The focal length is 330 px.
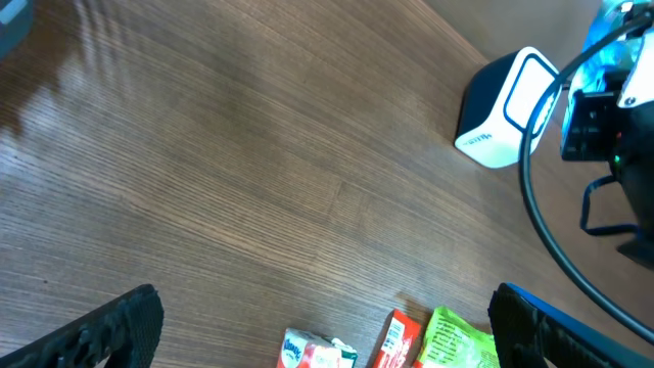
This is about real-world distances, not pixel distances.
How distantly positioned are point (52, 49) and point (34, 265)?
5.85 inches

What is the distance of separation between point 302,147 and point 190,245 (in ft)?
0.43

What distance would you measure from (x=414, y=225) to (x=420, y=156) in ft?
0.27

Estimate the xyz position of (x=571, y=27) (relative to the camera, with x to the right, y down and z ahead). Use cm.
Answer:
(30.8, -20.0, 41.5)

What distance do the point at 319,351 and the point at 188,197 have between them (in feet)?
0.51

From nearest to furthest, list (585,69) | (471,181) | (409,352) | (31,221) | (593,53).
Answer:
1. (31,221)
2. (593,53)
3. (585,69)
4. (409,352)
5. (471,181)

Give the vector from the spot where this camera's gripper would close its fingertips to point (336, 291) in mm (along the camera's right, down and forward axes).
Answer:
(9, 66, 216)

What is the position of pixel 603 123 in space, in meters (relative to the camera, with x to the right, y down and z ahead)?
(0.216, -0.049, 0.256)

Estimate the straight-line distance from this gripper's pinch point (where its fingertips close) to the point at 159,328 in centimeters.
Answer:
4.8

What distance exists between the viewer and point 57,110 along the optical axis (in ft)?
0.75

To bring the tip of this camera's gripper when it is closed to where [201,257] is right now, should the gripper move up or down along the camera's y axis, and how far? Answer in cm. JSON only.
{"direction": "down", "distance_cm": 2.3}

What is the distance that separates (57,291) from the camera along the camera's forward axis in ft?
0.70

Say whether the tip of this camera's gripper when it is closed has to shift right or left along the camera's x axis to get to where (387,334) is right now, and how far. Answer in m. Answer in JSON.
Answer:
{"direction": "right", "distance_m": 0.061}

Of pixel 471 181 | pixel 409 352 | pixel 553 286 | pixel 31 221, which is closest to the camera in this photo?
pixel 31 221

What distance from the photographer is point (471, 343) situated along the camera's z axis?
351 mm

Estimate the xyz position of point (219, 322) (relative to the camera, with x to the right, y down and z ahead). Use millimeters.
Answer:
(-85, 107, 258)

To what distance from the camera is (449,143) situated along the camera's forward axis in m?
0.42

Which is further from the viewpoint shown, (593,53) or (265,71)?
(265,71)

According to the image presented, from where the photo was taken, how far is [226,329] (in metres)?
0.26

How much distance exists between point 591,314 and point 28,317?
0.70 metres

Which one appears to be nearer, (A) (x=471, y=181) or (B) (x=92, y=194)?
(B) (x=92, y=194)

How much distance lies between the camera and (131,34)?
10.13 inches

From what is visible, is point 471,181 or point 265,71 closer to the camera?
point 265,71

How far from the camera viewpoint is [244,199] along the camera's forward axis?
282 millimetres

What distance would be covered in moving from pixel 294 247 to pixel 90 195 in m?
0.16

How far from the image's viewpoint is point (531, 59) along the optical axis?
376 mm

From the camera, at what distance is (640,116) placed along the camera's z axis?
0.23 m
